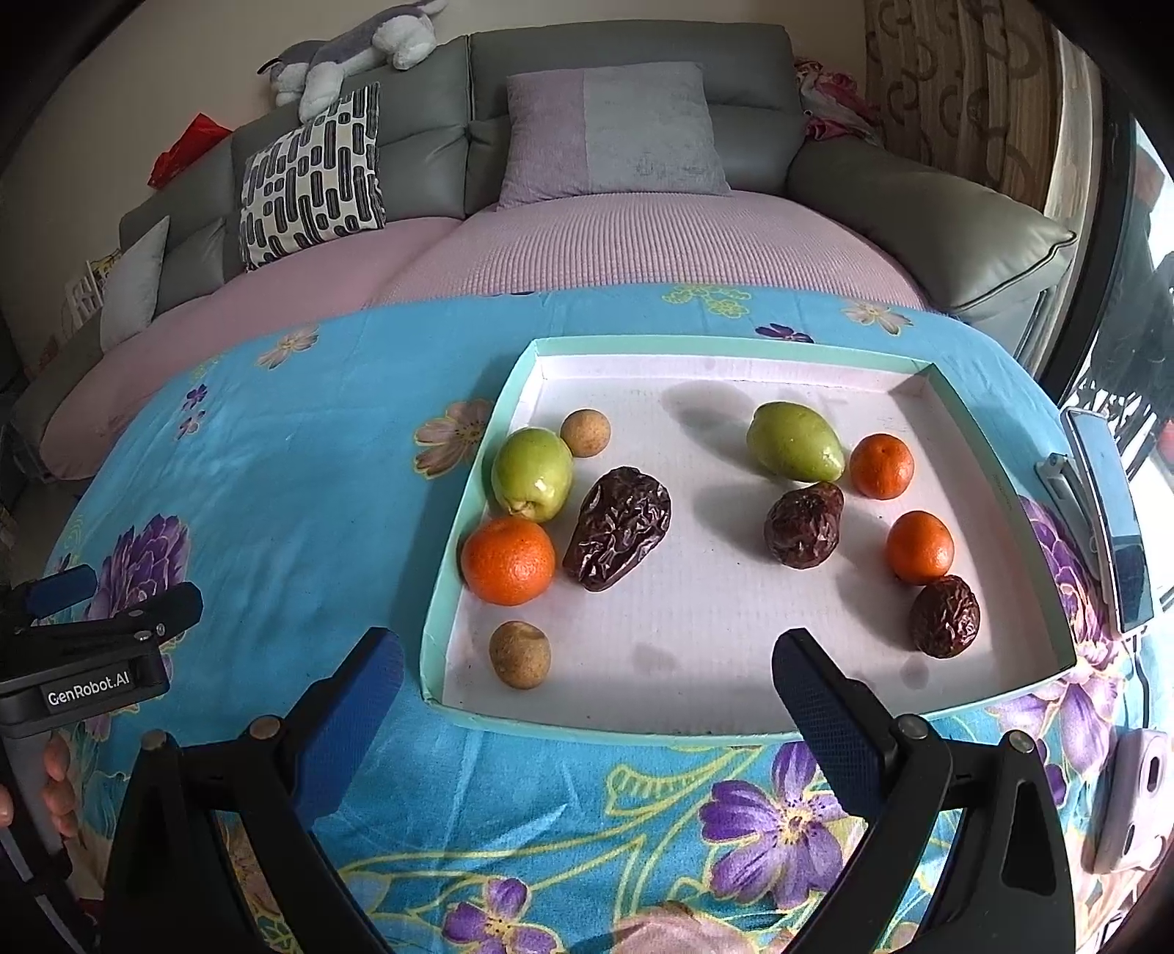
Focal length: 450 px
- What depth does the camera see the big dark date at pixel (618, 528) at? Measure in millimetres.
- 185 mm
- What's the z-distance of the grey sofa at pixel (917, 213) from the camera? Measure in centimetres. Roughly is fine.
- 41 cm
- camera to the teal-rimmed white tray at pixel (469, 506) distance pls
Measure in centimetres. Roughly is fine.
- 20 cm
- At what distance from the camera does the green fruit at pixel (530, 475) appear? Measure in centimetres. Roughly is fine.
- 20 cm
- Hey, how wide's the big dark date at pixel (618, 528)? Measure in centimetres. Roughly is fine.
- 3 cm
